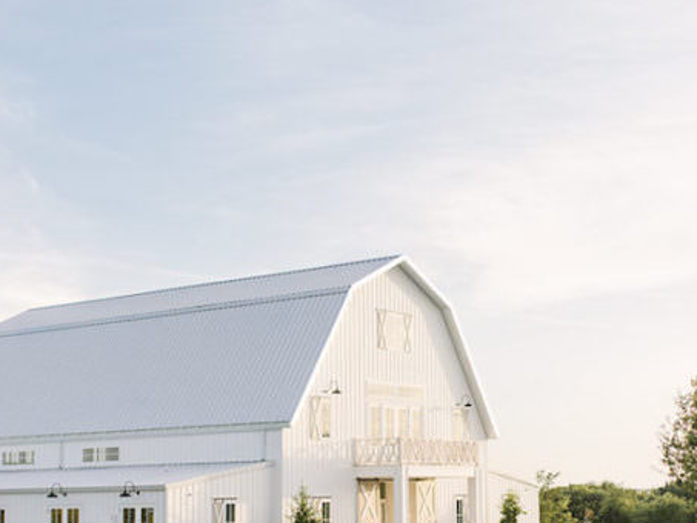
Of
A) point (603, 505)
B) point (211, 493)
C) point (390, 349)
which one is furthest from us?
point (603, 505)

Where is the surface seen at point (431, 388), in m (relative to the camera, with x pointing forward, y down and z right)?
(40.82, 4.33, 2.83)

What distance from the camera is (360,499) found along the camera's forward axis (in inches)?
1459

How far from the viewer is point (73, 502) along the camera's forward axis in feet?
113

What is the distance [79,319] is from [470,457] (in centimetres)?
1680

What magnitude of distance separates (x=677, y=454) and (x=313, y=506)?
12393 millimetres

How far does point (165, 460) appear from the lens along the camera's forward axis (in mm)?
37500

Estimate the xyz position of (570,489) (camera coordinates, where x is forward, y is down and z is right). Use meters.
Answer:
(55.33, 10.67, 10.34)

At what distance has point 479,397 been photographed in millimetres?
42009

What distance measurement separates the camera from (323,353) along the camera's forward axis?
3603 cm

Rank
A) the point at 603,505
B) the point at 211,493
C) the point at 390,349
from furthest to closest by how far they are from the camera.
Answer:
the point at 603,505
the point at 390,349
the point at 211,493

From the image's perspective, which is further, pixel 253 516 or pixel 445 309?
pixel 445 309

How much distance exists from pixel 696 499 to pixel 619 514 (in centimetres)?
2794

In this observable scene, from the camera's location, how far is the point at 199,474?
33321 millimetres

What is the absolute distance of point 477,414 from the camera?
4235 centimetres

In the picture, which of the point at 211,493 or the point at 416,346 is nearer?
the point at 211,493

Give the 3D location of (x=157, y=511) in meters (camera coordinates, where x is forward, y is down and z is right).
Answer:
(32.00, 6.65, -5.06)

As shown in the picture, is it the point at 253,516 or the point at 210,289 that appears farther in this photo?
the point at 210,289

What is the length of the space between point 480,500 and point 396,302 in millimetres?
7357

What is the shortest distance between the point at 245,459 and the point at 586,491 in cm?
2464

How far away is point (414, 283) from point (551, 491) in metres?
12.6

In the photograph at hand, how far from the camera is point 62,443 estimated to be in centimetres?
4077

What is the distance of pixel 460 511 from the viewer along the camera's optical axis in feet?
133
